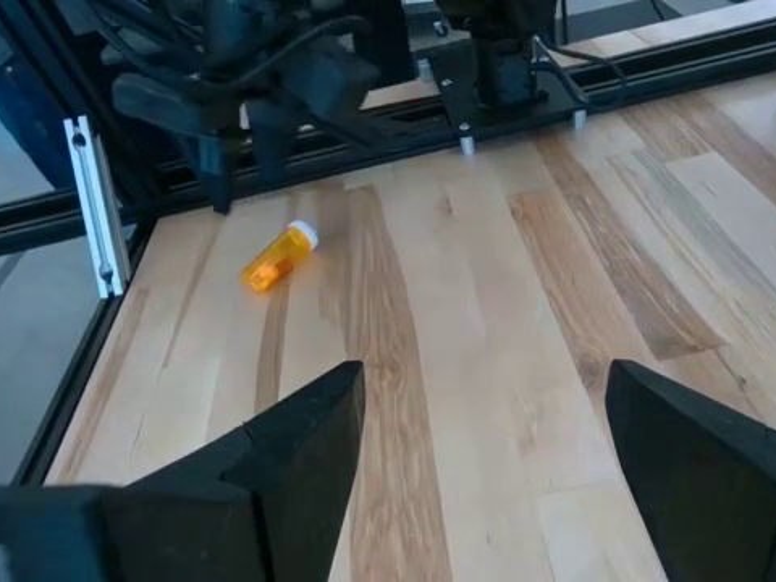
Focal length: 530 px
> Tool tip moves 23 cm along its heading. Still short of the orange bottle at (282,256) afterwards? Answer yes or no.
Yes
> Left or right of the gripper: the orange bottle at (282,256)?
That's left.
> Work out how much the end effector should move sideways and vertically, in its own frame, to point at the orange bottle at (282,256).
It's 13.4 cm to the left and 6.0 cm down.
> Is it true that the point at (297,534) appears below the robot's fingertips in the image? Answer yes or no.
Yes.
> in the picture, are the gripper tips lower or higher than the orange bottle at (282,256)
In the picture, the gripper tips appear lower than the orange bottle at (282,256).
